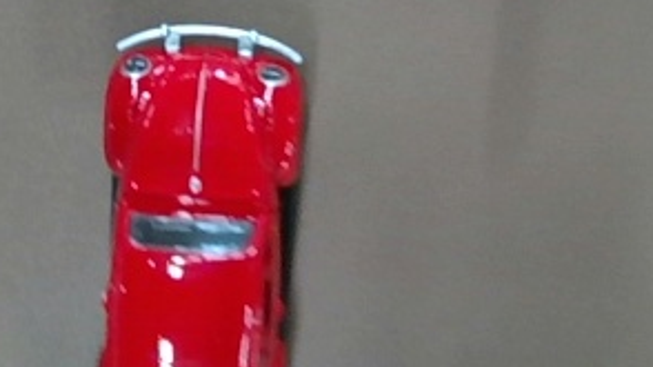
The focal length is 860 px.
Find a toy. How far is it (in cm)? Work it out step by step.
Location: (194, 261)
Endpoints: (112, 253), (285, 264)
Size in the image = √((285 − 112)² + (264 − 253)²) = 173 px
Physical size ≈ 3.8 cm
Distance from the camera = focal length × physical size / size in the image = 860 × 3.8 / 173 = 18.9 cm
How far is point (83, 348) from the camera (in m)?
0.223
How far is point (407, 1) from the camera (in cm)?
21.1
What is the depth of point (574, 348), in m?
0.224
